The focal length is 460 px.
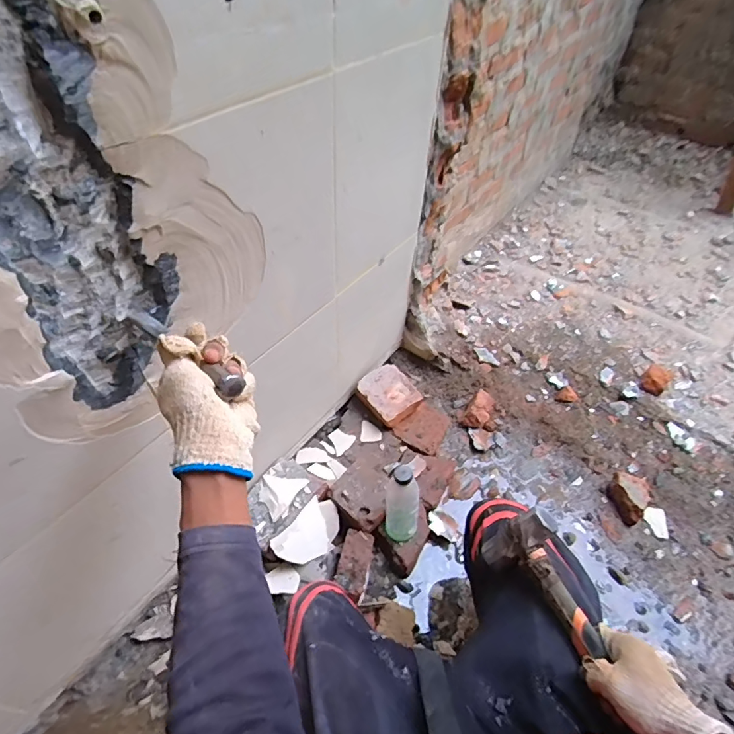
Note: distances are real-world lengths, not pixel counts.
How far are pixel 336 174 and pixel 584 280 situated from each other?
3.309 ft

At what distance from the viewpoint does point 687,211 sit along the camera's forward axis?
1645mm

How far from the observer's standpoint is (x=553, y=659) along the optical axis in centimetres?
51.0

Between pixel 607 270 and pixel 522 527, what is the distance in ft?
3.641

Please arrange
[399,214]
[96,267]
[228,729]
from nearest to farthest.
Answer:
[228,729]
[96,267]
[399,214]

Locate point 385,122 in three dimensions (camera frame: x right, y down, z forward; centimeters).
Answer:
(2.6, -34.3, 64.4)

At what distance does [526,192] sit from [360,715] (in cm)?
164.1

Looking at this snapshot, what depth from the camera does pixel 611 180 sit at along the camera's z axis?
5.814ft

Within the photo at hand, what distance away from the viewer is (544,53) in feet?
3.976

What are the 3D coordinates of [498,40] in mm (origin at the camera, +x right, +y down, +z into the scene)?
(290, -718, 1010)

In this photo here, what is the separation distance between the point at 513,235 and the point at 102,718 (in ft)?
4.989

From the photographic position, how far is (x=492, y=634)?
56.9 cm

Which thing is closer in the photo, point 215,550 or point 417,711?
point 215,550

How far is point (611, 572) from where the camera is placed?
2.761 feet

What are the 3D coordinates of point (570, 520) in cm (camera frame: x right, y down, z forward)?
(39.9, 30.2, 90.0)

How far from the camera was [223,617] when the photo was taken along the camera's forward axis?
32.0 cm

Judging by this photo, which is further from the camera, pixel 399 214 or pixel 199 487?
pixel 399 214

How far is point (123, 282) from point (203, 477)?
0.223m

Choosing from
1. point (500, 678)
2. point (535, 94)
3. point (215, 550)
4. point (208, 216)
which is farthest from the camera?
point (535, 94)

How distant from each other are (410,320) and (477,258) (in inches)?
17.97

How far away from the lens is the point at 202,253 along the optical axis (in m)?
0.496

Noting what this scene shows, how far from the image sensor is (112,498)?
565 mm

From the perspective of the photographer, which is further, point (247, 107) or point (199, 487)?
point (247, 107)
